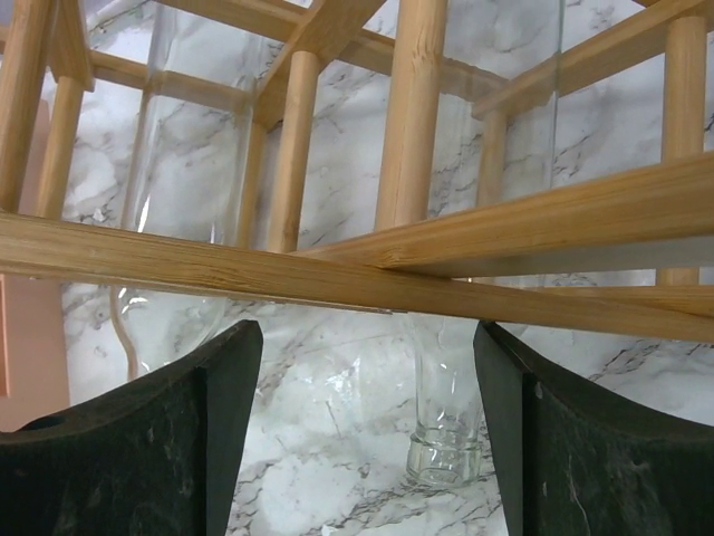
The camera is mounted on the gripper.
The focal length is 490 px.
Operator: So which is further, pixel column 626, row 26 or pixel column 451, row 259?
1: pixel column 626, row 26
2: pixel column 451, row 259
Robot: 1
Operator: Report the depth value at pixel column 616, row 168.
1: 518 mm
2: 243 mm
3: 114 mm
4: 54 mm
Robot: 2
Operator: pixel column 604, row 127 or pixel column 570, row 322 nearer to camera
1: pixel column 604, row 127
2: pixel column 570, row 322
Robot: 2
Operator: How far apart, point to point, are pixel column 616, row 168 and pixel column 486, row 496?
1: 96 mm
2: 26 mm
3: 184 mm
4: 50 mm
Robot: 3
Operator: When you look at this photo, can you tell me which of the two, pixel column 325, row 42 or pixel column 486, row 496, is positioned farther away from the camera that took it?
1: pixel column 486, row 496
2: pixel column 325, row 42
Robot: 1
